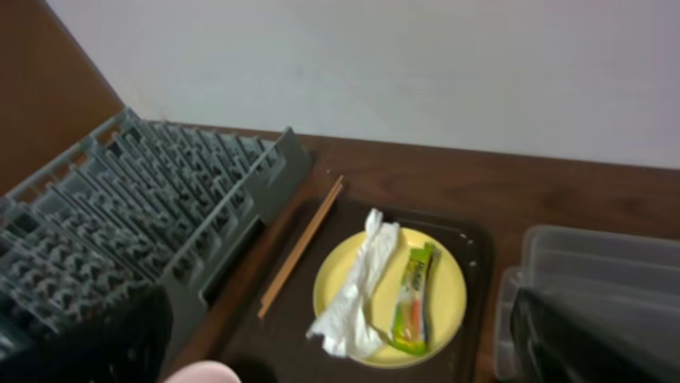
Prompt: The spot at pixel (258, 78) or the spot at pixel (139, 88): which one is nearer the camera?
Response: the spot at pixel (258, 78)

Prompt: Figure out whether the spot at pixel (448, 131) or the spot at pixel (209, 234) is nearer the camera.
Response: the spot at pixel (209, 234)

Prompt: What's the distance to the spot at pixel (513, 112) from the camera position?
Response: 0.512 metres

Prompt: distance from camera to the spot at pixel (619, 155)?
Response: 0.490 metres

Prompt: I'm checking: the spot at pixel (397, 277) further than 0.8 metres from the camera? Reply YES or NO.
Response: NO

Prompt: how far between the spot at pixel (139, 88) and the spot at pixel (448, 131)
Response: 0.785 metres

